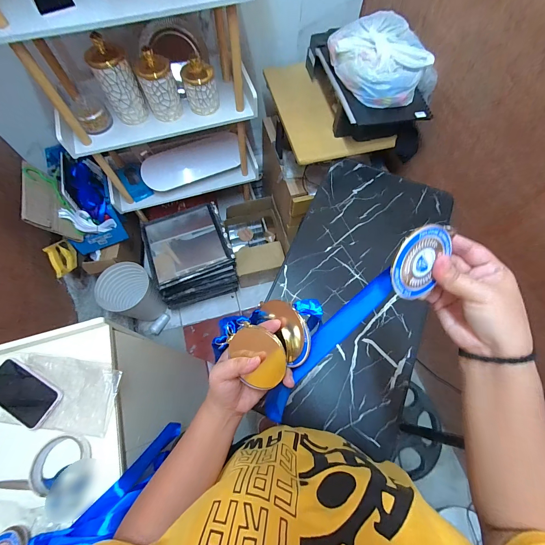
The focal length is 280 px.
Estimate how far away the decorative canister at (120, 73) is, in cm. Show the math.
Opposite edges: (91, 32), (142, 122)
Actual span ≈ 30.3 cm
Apparent span = √((142 − 91)² + (122 − 32)²) = 103 px
Distance from the camera = focal length × actual span / apparent span = 280 × 30.3 / 103 = 82.4 cm
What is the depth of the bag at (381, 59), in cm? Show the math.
Opposite edges: (329, 59), (435, 59)
Actual span ≈ 29.2 cm
Apparent span = 435 − 329 = 106 px
Distance from the camera = focal length × actual span / apparent span = 280 × 29.2 / 106 = 77.1 cm
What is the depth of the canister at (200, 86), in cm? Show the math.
Opposite edges: (193, 57), (207, 116)
Actual span ≈ 19.0 cm
Apparent span = √((207 − 193)² + (116 − 57)²) = 61 px
Distance from the camera = focal length × actual span / apparent span = 280 × 19.0 / 61 = 87.2 cm
